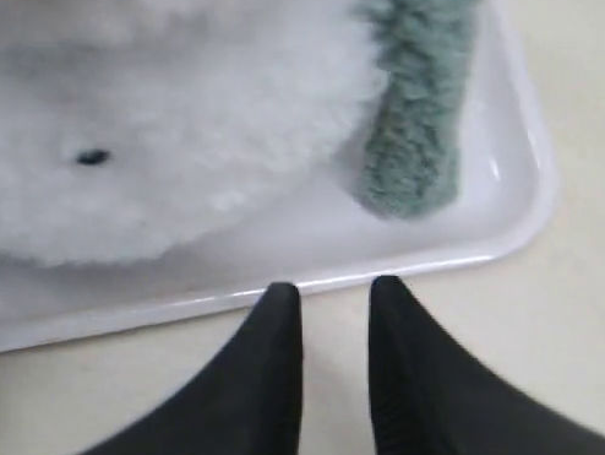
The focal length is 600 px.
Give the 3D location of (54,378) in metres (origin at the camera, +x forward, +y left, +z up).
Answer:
(0.197, 0.078, -0.047)

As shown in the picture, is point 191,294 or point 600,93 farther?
point 600,93

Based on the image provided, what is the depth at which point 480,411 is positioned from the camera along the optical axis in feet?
0.232

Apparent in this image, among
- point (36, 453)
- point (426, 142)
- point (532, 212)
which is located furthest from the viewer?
point (532, 212)

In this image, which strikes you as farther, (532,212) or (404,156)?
(532,212)

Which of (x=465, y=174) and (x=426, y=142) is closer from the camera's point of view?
(x=426, y=142)

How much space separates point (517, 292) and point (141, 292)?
0.128 meters

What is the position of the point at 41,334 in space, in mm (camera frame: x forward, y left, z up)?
(197, 83, -33)

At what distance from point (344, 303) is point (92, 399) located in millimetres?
86

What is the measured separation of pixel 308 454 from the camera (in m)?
0.195

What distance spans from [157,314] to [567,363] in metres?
0.137

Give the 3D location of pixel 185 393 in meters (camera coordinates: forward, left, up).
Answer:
(0.078, 0.015, -0.021)

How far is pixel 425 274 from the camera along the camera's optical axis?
0.691 feet

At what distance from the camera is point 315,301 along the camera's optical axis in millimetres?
207

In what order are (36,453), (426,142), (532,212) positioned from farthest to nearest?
1. (532,212)
2. (36,453)
3. (426,142)

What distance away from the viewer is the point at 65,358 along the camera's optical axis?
0.199m

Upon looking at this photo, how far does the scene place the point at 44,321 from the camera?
0.199 m

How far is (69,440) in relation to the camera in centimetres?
19.3

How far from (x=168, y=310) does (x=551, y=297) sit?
131 millimetres

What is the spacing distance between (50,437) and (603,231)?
0.197m

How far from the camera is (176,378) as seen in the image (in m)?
0.199

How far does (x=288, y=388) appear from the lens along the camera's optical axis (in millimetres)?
92
